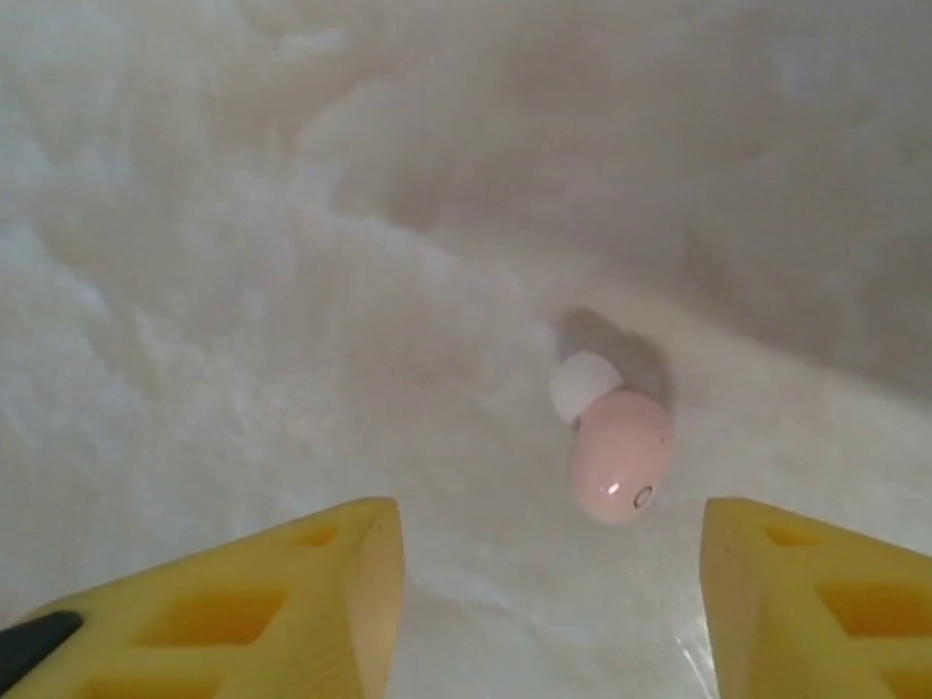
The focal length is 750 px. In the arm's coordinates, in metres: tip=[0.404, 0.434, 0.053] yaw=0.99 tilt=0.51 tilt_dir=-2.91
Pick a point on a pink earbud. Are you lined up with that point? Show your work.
Pink earbud: pixel (626, 432)
Where the gripper would land: (618, 454)
Offset right in the image ≈ 0.001 m
Offset up in the image ≈ 0.004 m
Image right, in the arm's axes = (cos(yaw), sin(yaw)) = (cos(0.99), sin(0.99)) = (0.549, 0.836)
Image up, in the arm's axes = (-sin(yaw), cos(yaw)) = (-0.836, 0.549)
Move = offset right * image right + offset up * image up = 0.001 * (0.549, 0.836) + 0.004 * (-0.836, 0.549) = (-0.003, 0.003) m
New position = tip + move = (0.404, 0.434) + (-0.003, 0.003) = (0.401, 0.437) m
Length of the move = sqrt((-0.003)^2 + 0.003^2) = 0.004 m
Lined up (within 0.02 m)? 0.004 < 0.02, so yes
